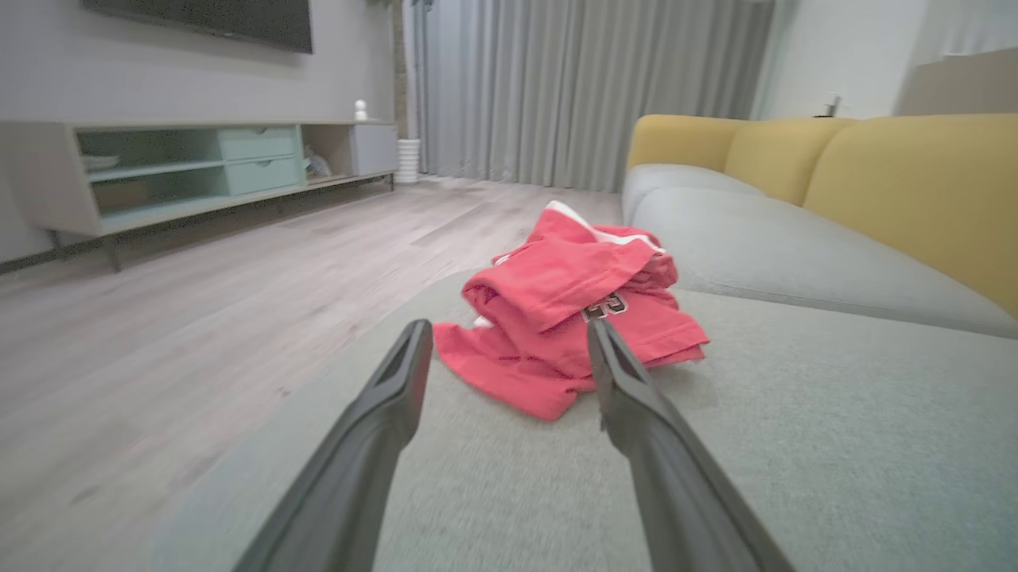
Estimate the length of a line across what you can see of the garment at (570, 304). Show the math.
Actual span ≈ 21.6 cm
Edge pixels: (444, 361), (671, 259)
Apparent span = √((671 - 444)² + (361 - 259)²) = 249 px
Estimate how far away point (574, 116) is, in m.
3.460
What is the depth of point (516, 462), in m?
0.234
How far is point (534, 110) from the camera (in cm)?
350.7
